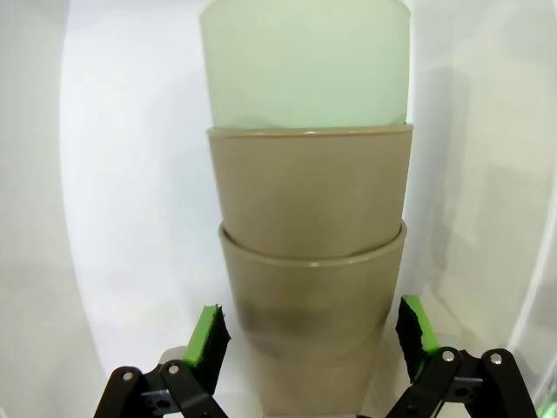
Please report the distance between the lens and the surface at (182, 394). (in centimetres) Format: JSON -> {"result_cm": 8}
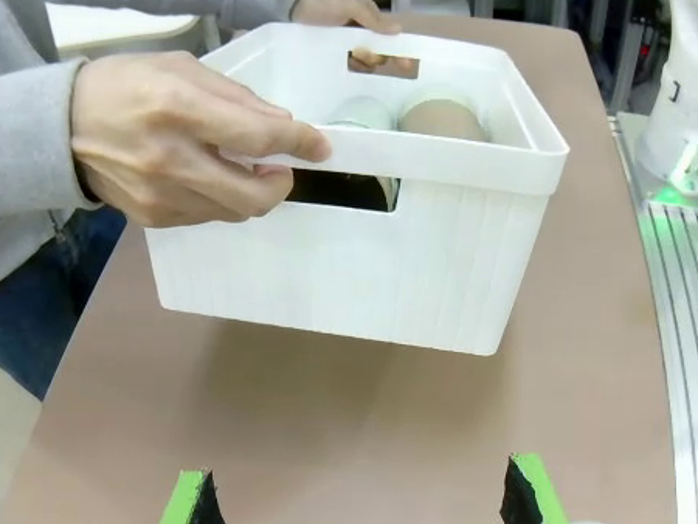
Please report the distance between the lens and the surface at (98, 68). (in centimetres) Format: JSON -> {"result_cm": 25}
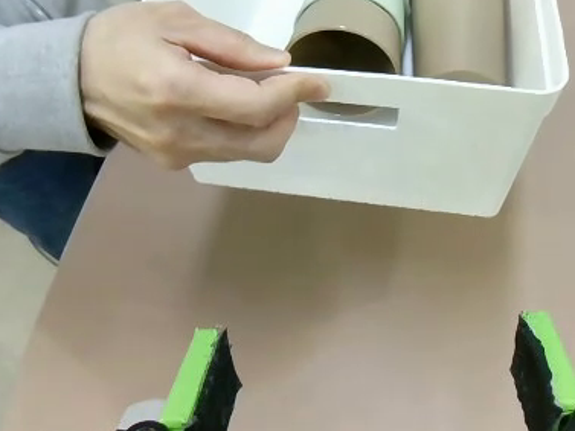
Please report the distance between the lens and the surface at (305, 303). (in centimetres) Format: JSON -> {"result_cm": 48}
